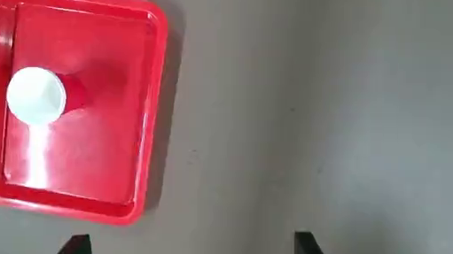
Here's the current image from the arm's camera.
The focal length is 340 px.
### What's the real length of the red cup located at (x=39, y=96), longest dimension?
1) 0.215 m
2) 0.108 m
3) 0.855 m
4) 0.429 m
2

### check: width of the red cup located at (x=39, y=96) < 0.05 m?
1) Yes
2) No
2

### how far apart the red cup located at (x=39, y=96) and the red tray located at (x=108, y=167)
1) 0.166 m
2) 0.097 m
1

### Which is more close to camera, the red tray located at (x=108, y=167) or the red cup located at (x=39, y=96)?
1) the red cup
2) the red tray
1

